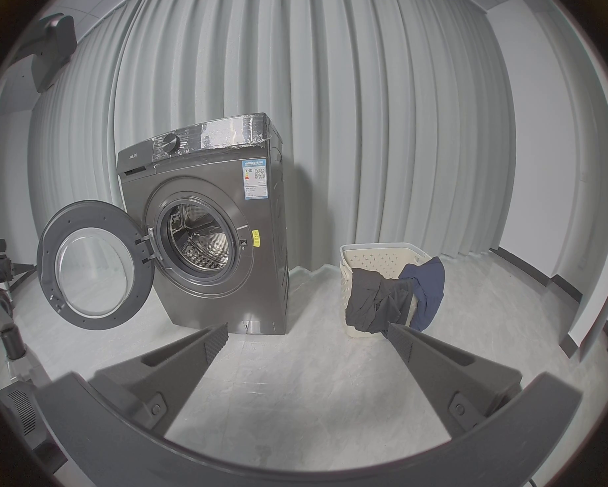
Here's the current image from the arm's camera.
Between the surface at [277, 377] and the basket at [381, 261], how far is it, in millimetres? 680 mm
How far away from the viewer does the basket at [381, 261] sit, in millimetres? 802 mm
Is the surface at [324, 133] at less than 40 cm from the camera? no
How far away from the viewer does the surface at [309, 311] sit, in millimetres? 867 mm
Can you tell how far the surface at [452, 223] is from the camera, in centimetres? 115.9 cm
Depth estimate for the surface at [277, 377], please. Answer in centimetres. 54.2 cm
